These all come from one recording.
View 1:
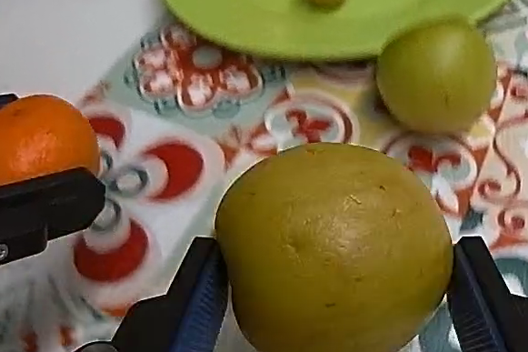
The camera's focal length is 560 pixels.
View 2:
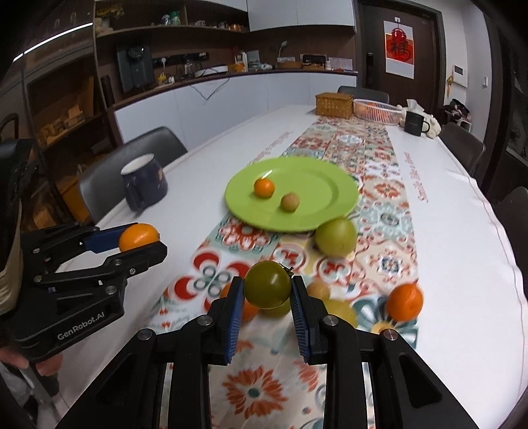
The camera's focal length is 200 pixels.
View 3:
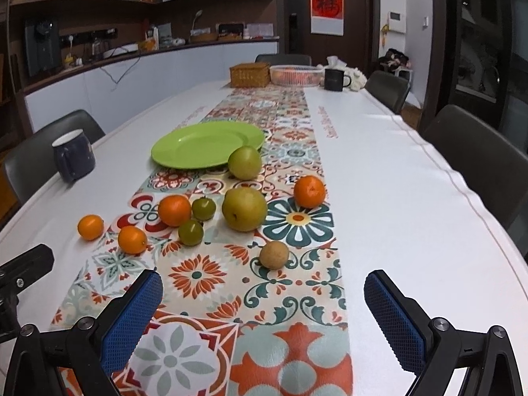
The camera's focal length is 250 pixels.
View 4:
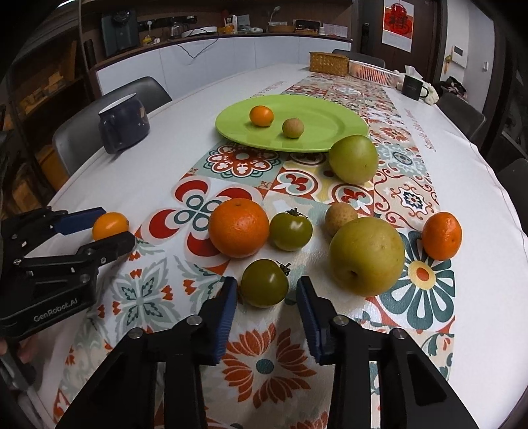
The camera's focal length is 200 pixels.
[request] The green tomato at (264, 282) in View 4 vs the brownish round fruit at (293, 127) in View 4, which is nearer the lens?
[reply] The green tomato
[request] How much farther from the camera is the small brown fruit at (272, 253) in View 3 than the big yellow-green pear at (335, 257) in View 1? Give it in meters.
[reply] 0.127 m
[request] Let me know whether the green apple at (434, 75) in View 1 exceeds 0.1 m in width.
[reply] Nope
